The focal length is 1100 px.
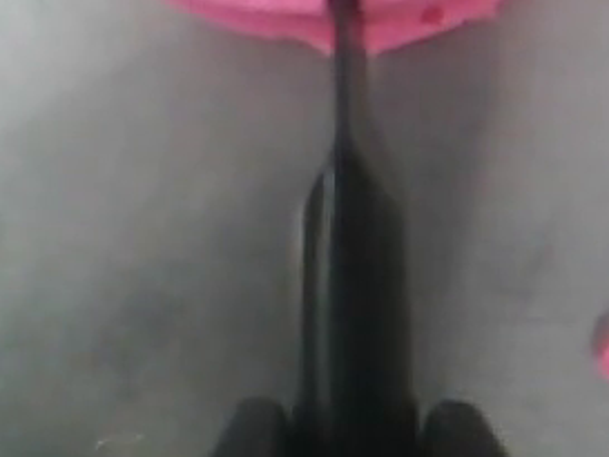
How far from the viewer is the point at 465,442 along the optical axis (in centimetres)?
10.3

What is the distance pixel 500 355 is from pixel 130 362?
0.05m

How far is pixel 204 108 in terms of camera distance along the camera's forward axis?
0.14 meters

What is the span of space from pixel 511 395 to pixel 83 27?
2.74 inches

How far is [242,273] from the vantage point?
0.14 m

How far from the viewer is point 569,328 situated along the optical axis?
0.13 metres

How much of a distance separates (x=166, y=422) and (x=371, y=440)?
0.04m

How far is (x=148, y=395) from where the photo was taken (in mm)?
141

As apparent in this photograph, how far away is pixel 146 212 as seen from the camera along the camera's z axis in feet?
0.46

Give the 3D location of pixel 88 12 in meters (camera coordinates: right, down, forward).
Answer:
(-0.026, -0.026, 0.136)

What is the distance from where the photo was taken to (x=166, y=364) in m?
0.14

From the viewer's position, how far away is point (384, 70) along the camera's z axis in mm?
130

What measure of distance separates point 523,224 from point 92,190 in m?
0.05

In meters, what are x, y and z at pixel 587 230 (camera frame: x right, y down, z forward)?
(0.034, 0.000, 0.132)

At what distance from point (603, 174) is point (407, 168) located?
0.02 m

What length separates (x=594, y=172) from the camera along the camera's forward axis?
0.13 metres

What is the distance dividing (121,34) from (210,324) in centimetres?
3.7

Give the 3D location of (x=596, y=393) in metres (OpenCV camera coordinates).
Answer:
(0.036, 0.020, 0.134)
